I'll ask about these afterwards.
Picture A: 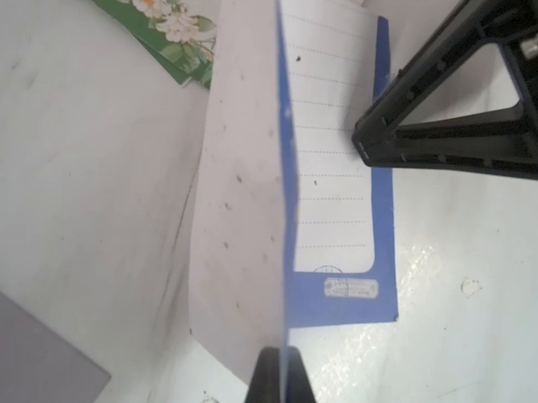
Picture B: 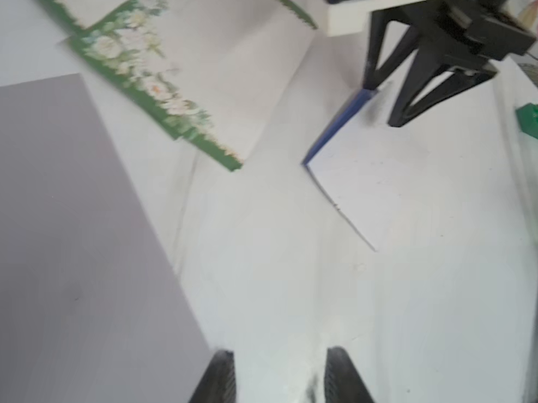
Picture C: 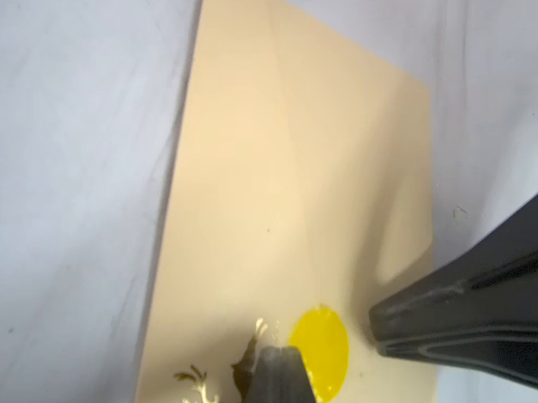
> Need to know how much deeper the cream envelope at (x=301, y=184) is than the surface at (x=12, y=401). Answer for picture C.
4.0 centimetres
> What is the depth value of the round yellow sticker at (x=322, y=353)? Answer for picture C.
11.2 centimetres
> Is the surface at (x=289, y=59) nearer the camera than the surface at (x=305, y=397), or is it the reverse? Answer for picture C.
the surface at (x=305, y=397)
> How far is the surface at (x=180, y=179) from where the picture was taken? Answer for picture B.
22.6 centimetres
